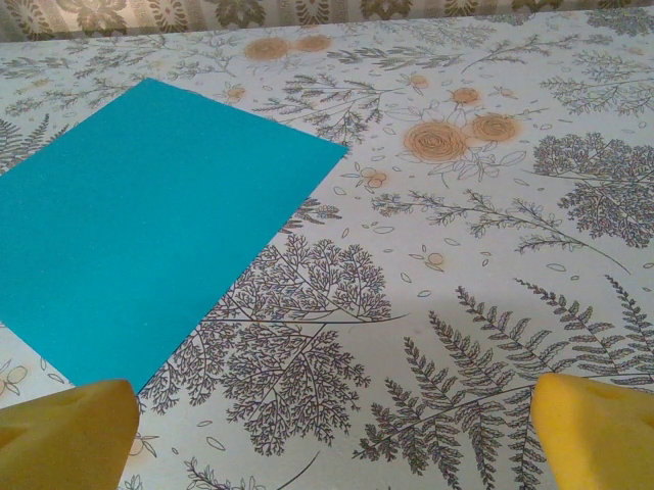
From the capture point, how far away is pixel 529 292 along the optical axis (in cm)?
19.1

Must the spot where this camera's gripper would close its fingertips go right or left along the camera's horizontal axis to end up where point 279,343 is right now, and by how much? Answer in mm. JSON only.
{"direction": "left", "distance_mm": 24}

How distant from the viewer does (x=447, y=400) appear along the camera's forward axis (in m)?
0.164

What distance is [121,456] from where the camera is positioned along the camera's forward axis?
0.287 ft

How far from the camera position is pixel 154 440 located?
0.161 metres

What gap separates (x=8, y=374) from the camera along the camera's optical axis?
0.599 feet

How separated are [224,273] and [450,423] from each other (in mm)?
128

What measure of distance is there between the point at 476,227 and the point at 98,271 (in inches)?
8.11

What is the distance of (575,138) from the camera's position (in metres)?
0.254

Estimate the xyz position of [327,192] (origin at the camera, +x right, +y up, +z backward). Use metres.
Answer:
(-0.001, 0.031, -0.238)

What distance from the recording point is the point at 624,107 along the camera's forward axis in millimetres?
269

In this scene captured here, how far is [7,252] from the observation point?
0.741ft

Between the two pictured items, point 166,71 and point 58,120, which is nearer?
point 58,120

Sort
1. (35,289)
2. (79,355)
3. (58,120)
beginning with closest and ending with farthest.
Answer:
(79,355) < (35,289) < (58,120)

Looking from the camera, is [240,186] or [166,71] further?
[166,71]

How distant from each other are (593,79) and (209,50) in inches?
12.21

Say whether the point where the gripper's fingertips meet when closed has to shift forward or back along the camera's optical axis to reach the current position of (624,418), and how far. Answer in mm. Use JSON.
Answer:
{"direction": "back", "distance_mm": 25}

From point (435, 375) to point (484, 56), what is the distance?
0.266 metres

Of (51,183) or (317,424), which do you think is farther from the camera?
(51,183)

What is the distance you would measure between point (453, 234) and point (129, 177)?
20.5 centimetres

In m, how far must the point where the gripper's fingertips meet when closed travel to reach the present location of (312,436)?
0.078

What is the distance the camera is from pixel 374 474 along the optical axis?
0.490 feet

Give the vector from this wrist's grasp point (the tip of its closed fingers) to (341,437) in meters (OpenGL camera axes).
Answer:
(0.004, -0.041, -0.065)

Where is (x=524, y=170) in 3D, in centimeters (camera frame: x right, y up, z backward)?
(11.7, 4.5, -23.9)

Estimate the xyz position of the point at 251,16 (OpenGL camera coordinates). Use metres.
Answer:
(-0.076, 0.222, -0.385)

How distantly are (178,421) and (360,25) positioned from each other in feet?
1.145

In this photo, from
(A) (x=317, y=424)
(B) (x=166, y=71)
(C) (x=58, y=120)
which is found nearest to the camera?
(A) (x=317, y=424)
